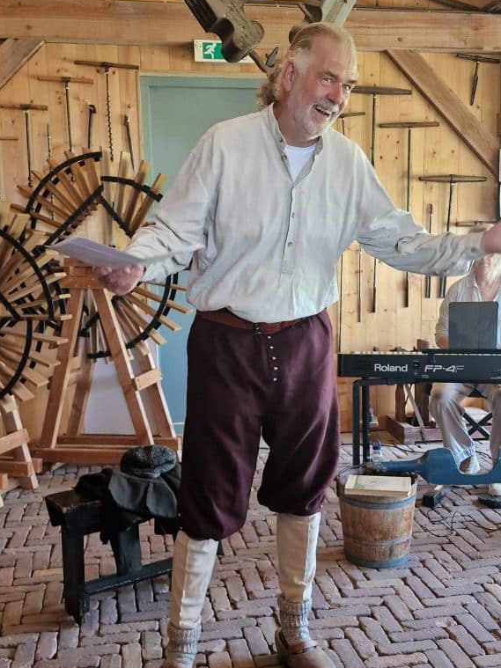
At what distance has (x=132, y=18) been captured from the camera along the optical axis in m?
4.70

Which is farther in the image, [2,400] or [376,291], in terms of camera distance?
[376,291]

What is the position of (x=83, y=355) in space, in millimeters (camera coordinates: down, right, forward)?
(133, -1044, 4500)

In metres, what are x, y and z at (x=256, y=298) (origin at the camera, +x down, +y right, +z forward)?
(-0.09, 0.02, 1.94)

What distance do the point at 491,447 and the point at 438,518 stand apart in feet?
2.19

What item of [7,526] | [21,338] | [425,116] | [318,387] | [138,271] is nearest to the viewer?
[138,271]

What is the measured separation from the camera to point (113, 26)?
185 inches

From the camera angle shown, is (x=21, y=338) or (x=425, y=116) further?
(x=425, y=116)

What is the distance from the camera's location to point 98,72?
15.7 ft

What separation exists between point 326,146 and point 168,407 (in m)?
3.43

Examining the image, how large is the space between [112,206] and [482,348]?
225 centimetres

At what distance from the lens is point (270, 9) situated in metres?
4.82

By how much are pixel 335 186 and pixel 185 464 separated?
90 centimetres

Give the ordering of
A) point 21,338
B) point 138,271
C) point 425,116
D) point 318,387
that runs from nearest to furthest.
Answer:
point 138,271 → point 318,387 → point 21,338 → point 425,116

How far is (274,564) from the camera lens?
3.03 metres

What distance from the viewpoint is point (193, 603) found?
2.06m

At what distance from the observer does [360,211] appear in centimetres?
208

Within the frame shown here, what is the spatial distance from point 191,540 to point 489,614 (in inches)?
49.4

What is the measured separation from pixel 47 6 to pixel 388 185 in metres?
2.57

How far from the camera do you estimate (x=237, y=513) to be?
2.03 meters

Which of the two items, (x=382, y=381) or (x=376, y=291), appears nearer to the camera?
(x=382, y=381)

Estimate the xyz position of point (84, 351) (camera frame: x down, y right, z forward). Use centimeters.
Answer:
(11, -104, 452)

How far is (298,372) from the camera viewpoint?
2.01 meters
